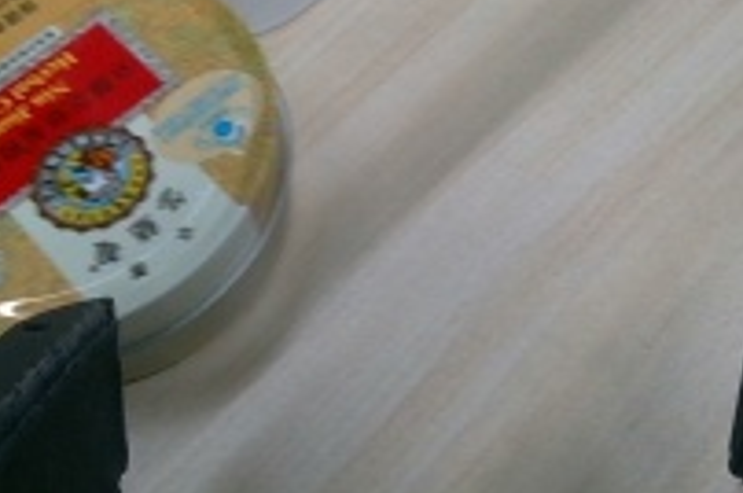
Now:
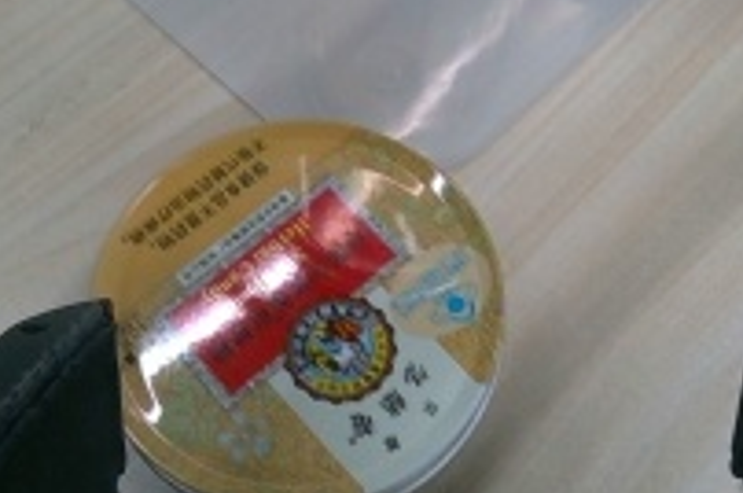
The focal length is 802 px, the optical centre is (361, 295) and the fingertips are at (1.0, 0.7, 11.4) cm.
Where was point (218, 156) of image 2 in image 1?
out of view
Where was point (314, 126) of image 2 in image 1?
out of view
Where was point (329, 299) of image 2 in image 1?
[86, 130]
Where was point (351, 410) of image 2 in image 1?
[96, 237]
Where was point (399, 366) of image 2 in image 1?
[154, 192]
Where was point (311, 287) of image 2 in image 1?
[69, 119]
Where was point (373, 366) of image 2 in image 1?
[126, 193]
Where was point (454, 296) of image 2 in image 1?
[222, 120]
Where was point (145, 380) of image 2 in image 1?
out of view
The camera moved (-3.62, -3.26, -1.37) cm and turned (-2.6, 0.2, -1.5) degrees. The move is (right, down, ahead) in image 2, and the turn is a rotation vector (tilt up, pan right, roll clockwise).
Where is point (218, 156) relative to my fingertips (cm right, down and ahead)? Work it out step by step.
In image 1: out of view, so can't triangulate
Depth ≈ 14.4 cm
Right of the camera = (x − centre x) × depth / focal length = (218 − 361) × 14.4 / 802 = -2.6 cm
Down from the camera = (y − centre y) × depth / focal length = (156 − 295) × 14.4 / 802 = -2.5 cm
From the fingertips = (right, down, depth) − fingertips = (-2.6, -2.5, 14.4) − (1.0, 0.7, 11.4) = (-3.6, -3.2, 3.0) cm
Would closing now pinch that exact spot? no
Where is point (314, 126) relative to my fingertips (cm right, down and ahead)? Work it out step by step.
In image 1: out of view, so can't triangulate
Depth ≈ 14.6 cm
Right of the camera = (x − centre x) × depth / focal length = (314 − 361) × 14.6 / 802 = -0.9 cm
Down from the camera = (y − centre y) × depth / focal length = (126 − 295) × 14.6 / 802 = -3.1 cm
From the fingertips = (right, down, depth) − fingertips = (-0.9, -3.1, 14.6) − (1.0, 0.7, 11.4) = (-1.9, -3.8, 3.2) cm
Would closing now pinch that exact spot? no
